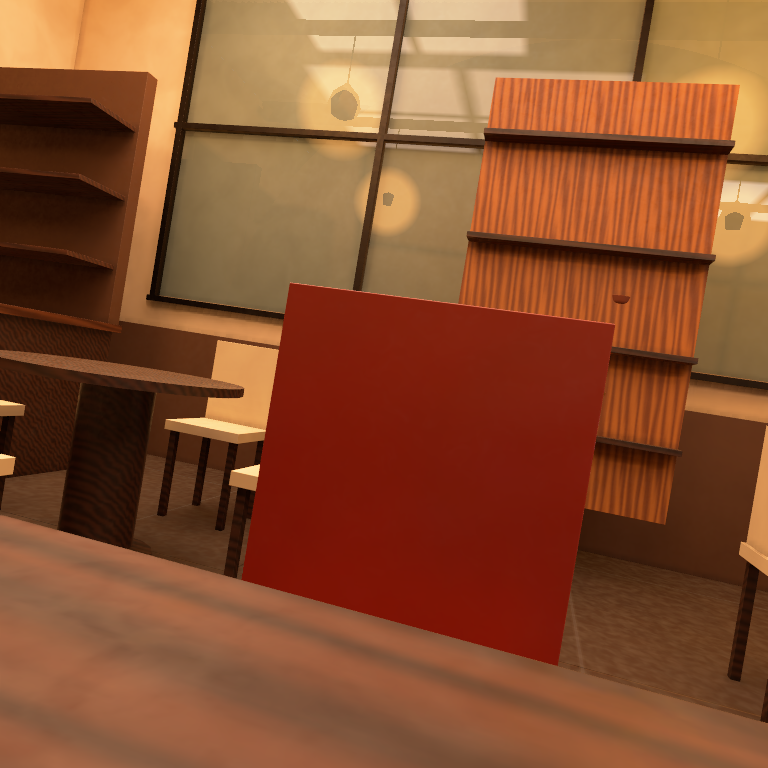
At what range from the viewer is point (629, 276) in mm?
3021

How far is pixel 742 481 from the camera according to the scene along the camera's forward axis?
361.1 cm

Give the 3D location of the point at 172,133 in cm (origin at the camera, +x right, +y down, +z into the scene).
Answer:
(-169.8, -201.1, 477.0)

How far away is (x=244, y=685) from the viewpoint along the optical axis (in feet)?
0.614

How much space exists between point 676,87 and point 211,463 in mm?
3803

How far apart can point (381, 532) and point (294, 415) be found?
210 millimetres

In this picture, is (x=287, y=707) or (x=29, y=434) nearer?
(x=287, y=707)

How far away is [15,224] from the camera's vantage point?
407.7 cm

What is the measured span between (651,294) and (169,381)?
2.327 m

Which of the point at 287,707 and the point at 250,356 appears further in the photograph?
the point at 250,356

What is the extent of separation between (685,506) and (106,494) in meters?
3.273

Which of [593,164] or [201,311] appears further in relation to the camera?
[201,311]

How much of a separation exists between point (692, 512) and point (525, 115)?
2.559m

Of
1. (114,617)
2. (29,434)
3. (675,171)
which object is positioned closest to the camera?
(114,617)

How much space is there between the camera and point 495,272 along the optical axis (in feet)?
10.466

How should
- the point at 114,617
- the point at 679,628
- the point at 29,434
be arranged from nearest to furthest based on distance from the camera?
the point at 114,617, the point at 679,628, the point at 29,434

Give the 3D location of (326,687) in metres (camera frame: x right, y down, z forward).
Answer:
(-0.019, 0.099, 0.194)

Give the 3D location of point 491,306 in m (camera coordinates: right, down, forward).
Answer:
(0.577, -0.416, 3.190)

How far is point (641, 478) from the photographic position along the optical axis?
9.766ft

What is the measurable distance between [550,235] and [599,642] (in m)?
1.963

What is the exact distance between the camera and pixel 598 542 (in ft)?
12.486

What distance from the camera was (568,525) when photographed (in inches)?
30.41

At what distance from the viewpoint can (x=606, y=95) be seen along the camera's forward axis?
307.6 centimetres
